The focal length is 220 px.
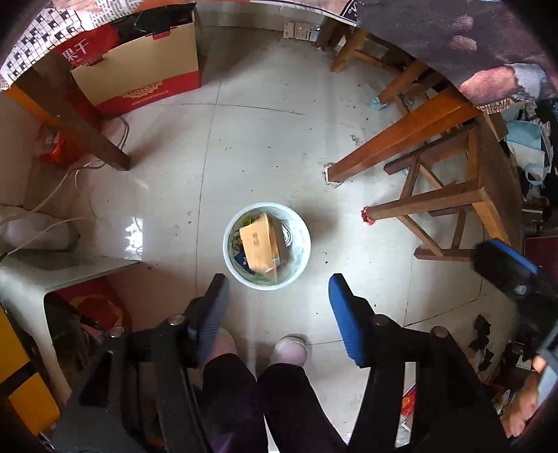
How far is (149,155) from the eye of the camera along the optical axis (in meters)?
0.54

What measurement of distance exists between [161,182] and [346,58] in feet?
2.59

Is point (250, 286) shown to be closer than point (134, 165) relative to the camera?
Yes

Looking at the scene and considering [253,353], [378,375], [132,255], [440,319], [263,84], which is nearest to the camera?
[378,375]

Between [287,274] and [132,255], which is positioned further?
[132,255]

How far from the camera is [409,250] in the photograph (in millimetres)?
716

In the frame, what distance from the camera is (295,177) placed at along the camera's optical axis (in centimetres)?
63.2

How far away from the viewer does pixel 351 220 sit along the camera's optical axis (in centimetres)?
66.3

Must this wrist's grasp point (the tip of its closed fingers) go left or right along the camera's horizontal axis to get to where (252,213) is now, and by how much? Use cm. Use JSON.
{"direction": "left", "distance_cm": 5.6}

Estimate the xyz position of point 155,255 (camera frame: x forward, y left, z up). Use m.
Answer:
(0.531, 0.349, -0.087)

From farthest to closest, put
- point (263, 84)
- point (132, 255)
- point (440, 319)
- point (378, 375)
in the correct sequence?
point (440, 319), point (263, 84), point (132, 255), point (378, 375)

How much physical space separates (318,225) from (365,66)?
81.0cm

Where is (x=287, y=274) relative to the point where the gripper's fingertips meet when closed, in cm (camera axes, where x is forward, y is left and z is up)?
(33.0, -1.9, -7.4)

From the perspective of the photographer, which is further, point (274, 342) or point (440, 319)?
point (440, 319)

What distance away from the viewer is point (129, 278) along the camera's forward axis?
1.664ft

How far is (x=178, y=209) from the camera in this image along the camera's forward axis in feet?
1.82

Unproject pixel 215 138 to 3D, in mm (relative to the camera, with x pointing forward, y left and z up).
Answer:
(587, 189, 258)

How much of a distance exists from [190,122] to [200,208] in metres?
0.28

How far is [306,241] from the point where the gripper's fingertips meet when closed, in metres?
0.33

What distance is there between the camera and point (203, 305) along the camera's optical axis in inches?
3.41

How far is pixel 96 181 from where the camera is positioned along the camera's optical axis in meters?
0.49

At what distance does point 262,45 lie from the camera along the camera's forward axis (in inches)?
25.27

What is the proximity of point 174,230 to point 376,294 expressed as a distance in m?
0.68

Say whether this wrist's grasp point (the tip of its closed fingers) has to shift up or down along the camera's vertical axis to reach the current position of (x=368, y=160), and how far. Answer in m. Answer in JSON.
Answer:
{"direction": "up", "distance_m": 0.182}

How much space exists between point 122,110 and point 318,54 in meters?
0.80

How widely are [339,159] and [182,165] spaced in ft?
1.62

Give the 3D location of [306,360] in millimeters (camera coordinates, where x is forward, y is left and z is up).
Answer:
(606, -92, -450)
